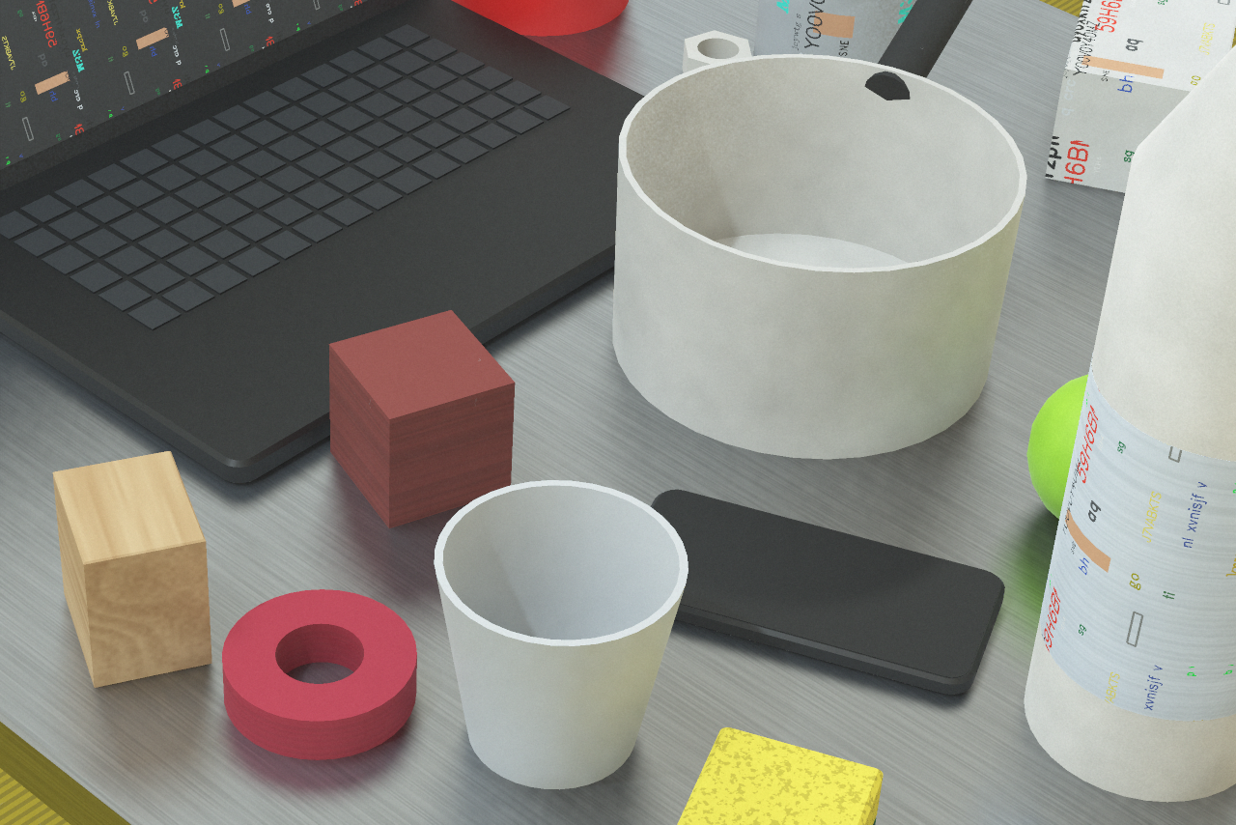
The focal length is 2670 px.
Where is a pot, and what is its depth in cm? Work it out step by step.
Location: (815, 202)
Edge pixels: (614, 315), (1024, 188)
Apparent size = sqrt((1024 - 614)^2 + (315 - 188)^2) = 429 px
True size ≈ 17.9 cm
Distance from the camera = focal length * true size / apparent size = 2670 * 17.9 / 429 = 111.4 cm
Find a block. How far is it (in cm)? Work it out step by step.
Location: (133, 568)
Edge pixels: (115, 461), (154, 674)
Apparent size = sqrt((154 - 115)^2 + (674 - 461)^2) = 217 px
True size ≈ 7.9 cm
Distance from the camera = focal length * true size / apparent size = 2670 * 7.9 / 217 = 97.2 cm
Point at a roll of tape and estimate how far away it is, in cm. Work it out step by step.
Location: (320, 708)
Edge pixels: (223, 674), (416, 674)
Apparent size = 416 - 223 = 193 px
True size ≈ 6.9 cm
Distance from the camera = focal length * true size / apparent size = 2670 * 6.9 / 193 = 95.5 cm
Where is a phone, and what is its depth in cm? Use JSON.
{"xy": [832, 593], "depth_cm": 102.3}
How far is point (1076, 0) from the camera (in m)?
3.162
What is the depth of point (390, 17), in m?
1.351
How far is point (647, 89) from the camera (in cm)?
133.3
